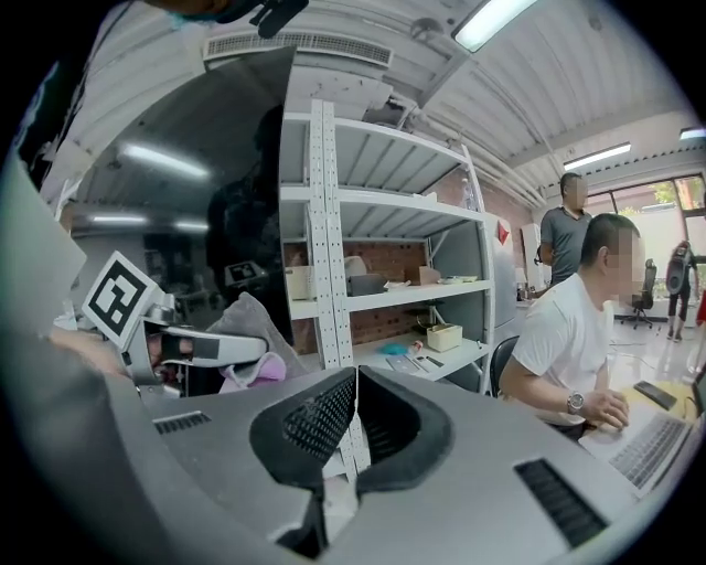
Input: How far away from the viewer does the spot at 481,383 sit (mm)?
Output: 1015 millimetres.
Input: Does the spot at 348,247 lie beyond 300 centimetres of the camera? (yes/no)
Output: No.
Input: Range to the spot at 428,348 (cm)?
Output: 105.9 centimetres.
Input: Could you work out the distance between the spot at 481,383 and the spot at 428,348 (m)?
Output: 0.590 metres.
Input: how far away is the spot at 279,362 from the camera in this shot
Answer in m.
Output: 0.167 metres.
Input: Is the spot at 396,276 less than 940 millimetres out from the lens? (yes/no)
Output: No.
